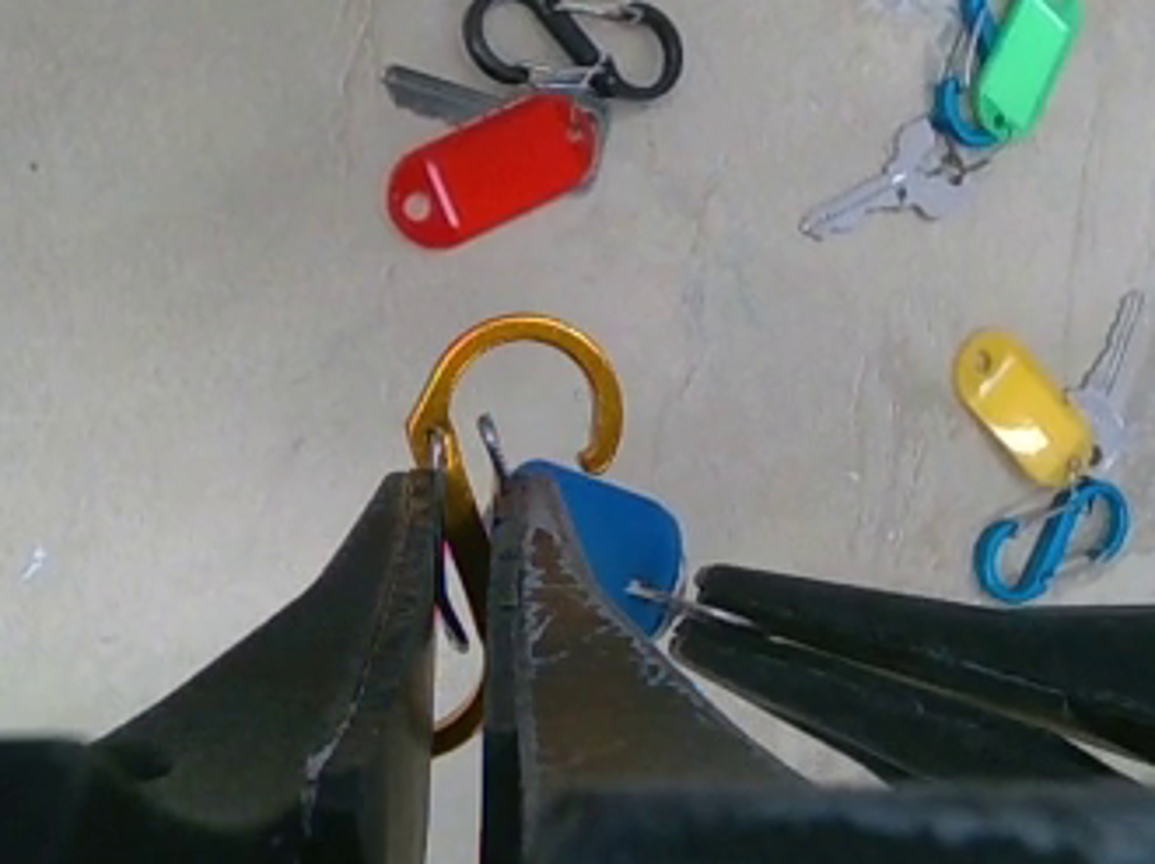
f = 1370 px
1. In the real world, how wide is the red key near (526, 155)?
22 millimetres
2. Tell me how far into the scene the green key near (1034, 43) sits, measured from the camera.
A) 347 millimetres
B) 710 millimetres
A
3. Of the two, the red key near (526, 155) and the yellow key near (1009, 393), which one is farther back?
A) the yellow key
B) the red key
A
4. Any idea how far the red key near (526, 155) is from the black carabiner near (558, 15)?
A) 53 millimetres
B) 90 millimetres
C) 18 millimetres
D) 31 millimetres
D
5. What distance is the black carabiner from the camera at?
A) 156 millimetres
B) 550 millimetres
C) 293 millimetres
C
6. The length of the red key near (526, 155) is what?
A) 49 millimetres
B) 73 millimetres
A
